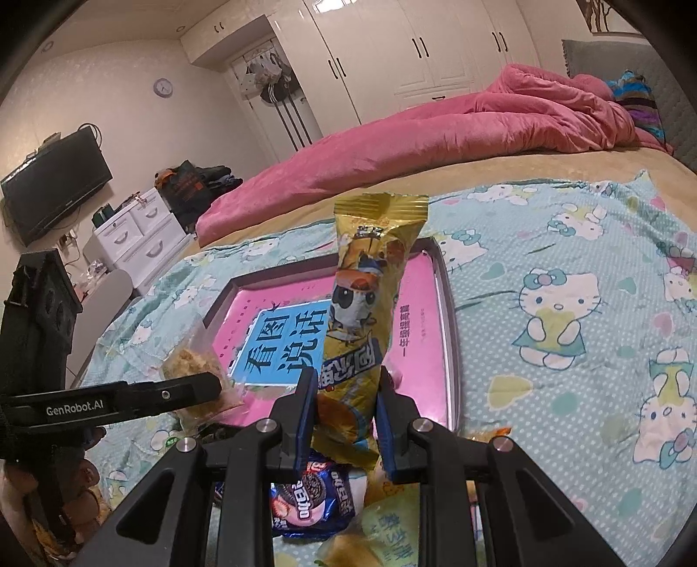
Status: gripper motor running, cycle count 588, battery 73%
Query: Distance of the cartoon-cat bedspread at [557, 314] relative to the tall yellow snack packet at [370, 288] (m)?
Result: roughly 0.203 m
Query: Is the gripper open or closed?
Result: Closed on a snack packet
Query: Which is nearer to the camera, would you say: the surface at [252, 105] or the cartoon-cat bedspread at [557, 314]?
Result: the cartoon-cat bedspread at [557, 314]
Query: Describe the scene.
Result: A gripper holds up a snack packet in front of a bed covered with a light blue, cartoon-print sheet. A pink and blue book cover with Chinese text sits in a tray behind it, with more snack packets nearby. Farther back are a pink quilt, white cabinets, a wall-mounted TV and a small clock.
Query: Order the tall yellow snack packet at [370, 288] and the surface at [330, 79] by distance to the camera: which is closest?
Result: the tall yellow snack packet at [370, 288]
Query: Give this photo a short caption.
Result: A gripper lifts a yellow snack packet above a bed with a cartoon-print sheet.
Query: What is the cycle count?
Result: 588
